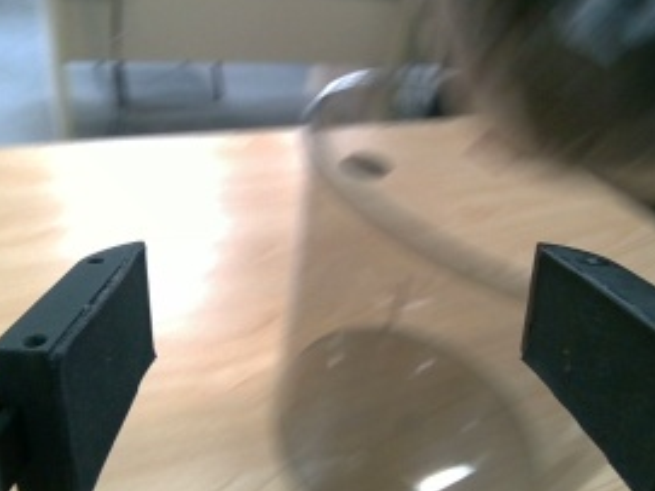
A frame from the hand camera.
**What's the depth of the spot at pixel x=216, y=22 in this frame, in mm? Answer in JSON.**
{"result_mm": 1533}

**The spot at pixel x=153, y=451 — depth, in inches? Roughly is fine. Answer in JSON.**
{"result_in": 9}

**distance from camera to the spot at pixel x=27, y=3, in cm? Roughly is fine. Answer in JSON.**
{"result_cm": 273}

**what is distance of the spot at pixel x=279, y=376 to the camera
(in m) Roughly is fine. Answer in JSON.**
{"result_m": 0.29}

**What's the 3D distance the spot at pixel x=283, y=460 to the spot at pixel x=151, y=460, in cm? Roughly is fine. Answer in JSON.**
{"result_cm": 6}

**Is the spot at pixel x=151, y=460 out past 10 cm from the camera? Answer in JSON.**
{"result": true}

